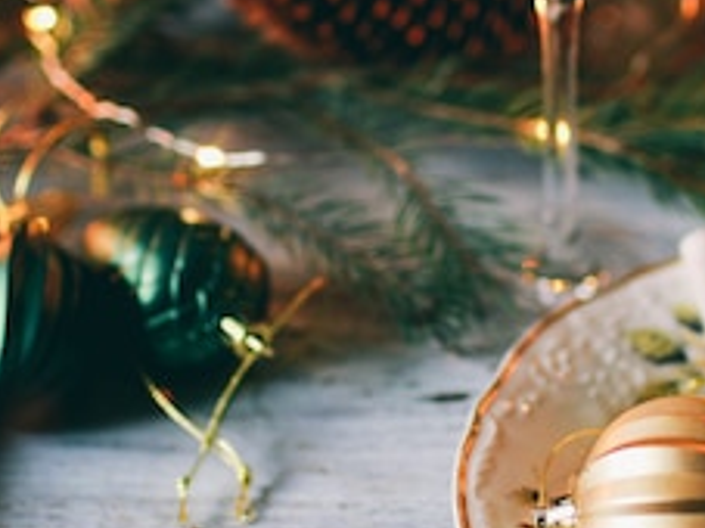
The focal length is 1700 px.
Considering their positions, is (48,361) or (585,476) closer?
(585,476)

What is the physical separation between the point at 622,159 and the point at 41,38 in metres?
0.26

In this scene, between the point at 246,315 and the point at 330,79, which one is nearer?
the point at 246,315

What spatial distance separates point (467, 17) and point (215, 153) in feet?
0.43

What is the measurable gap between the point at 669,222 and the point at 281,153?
0.59 ft

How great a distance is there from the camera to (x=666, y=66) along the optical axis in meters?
0.78

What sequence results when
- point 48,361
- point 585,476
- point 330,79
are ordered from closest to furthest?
1. point 585,476
2. point 48,361
3. point 330,79

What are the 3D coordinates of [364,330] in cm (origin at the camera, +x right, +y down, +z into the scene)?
(0, 3, 65)

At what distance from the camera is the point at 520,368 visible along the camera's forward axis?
1.92 feet

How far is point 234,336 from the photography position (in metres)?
0.61

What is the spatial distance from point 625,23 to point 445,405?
276mm

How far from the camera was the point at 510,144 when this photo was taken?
752 millimetres

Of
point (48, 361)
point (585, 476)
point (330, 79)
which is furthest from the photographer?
point (330, 79)

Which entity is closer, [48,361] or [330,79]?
[48,361]

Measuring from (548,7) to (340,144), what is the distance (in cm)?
18

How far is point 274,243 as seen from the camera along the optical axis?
706 mm

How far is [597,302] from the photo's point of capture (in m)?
0.62

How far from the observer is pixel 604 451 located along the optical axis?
497mm

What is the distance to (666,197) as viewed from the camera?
0.69 m

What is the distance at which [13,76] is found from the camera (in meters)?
0.82

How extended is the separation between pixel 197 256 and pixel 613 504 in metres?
0.20

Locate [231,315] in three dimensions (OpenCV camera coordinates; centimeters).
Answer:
(-4, 2, 61)

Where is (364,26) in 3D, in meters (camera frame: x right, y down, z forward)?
(0.01, -0.11, 0.76)
